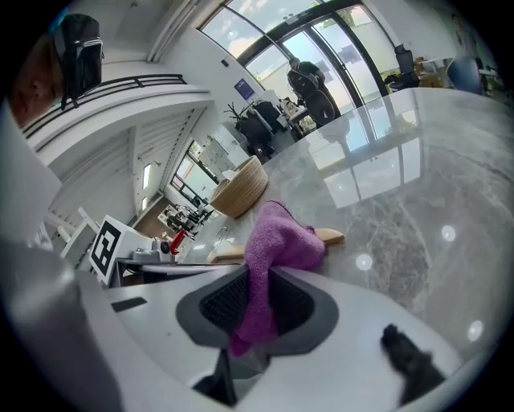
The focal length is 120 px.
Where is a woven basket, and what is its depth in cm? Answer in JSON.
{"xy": [234, 196], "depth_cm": 31.5}
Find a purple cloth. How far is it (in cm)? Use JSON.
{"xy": [277, 242], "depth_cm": 10.0}
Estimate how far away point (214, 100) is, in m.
2.400
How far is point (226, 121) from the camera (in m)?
2.698
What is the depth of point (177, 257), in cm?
171.8
